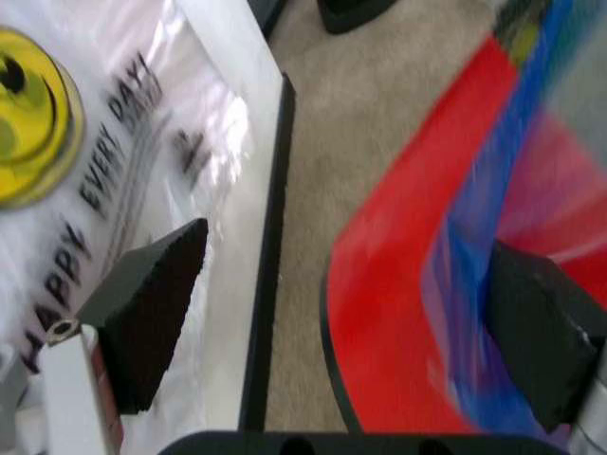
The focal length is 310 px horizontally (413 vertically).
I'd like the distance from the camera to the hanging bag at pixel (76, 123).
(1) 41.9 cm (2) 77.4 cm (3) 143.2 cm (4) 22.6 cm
4
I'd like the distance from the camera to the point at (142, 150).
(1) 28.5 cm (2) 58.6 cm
1
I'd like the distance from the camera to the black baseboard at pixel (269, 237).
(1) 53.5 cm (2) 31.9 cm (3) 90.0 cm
1
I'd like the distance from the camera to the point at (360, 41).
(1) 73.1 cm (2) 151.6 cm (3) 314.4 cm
1
